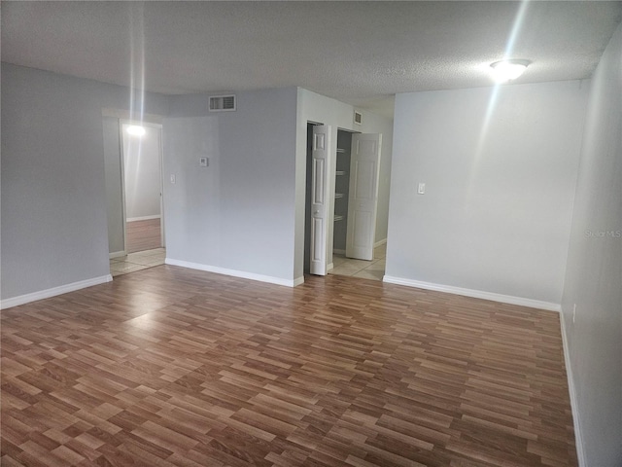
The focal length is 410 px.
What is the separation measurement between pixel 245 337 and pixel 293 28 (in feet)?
7.81

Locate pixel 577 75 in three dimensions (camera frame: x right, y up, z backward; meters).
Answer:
(2.39, 1.42, -3.66)

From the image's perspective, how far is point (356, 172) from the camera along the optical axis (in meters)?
6.25

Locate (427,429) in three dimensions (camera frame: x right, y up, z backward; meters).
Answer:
(0.65, -1.10, -2.29)

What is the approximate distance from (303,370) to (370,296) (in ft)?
6.09

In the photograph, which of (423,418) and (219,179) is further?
(219,179)

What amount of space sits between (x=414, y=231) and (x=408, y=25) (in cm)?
277

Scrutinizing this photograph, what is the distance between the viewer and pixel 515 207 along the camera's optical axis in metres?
4.27

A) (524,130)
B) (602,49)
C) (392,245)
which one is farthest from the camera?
(392,245)

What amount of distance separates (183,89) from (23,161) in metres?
1.85

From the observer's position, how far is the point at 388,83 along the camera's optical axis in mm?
4141

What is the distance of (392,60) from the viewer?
3262mm

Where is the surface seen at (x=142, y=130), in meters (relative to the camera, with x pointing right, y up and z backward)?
(-3.93, 2.39, -9.52)

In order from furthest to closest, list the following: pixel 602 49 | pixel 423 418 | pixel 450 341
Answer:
pixel 450 341 → pixel 602 49 → pixel 423 418

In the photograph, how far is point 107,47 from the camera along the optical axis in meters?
3.12

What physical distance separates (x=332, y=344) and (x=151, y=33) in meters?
2.64

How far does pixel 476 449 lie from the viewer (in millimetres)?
2129

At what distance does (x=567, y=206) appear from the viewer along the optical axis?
406cm

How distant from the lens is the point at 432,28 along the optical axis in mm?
2486

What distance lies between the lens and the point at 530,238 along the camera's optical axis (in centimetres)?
424

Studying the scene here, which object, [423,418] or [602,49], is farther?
[602,49]

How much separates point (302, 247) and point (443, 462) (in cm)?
327
